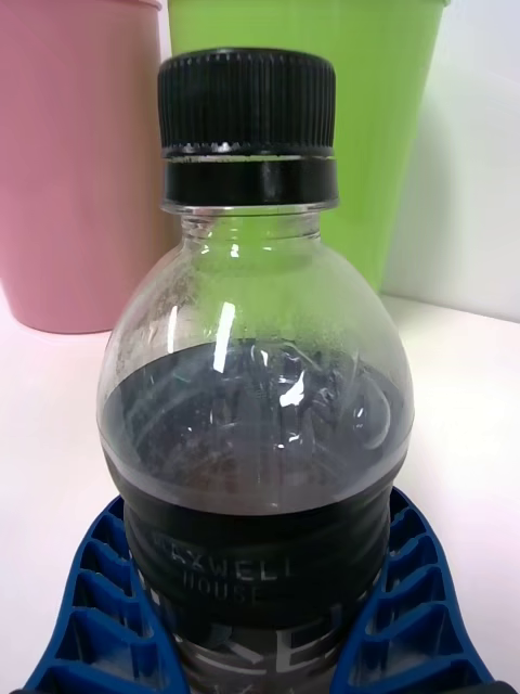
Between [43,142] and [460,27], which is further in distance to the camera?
[460,27]

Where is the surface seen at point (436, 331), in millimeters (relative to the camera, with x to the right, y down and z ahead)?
(153, -16, 361)

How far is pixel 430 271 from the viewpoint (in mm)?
385

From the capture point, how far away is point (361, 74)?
0.671 feet

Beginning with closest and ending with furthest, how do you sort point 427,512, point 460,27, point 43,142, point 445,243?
point 427,512, point 43,142, point 460,27, point 445,243

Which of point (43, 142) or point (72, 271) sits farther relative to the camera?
point (72, 271)

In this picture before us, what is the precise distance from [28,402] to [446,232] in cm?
35.0

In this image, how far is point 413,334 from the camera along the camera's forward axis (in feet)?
1.166

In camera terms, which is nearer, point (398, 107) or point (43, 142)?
point (398, 107)

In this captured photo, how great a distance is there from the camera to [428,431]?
26.1 cm

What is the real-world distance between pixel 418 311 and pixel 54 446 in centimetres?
31.5

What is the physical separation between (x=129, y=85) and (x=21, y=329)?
203mm

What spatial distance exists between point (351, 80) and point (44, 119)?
18.5 cm

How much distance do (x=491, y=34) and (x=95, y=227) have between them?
0.997ft

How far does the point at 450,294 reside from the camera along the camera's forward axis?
0.388 metres

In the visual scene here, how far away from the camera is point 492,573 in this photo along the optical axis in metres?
0.187

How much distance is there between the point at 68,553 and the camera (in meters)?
0.190

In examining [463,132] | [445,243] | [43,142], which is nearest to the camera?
[43,142]

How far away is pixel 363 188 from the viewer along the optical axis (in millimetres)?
241

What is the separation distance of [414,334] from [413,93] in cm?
18.5

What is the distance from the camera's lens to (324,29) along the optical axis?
190 millimetres

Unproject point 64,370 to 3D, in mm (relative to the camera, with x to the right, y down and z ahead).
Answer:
(-137, 14, 303)

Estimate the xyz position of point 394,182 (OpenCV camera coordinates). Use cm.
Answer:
(8.4, -10.1, 25.5)
